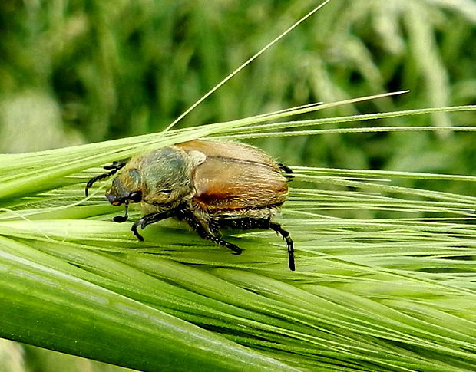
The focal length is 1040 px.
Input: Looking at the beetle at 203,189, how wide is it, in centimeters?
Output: 0.6 centimeters.
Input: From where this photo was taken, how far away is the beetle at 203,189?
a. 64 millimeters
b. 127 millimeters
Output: a
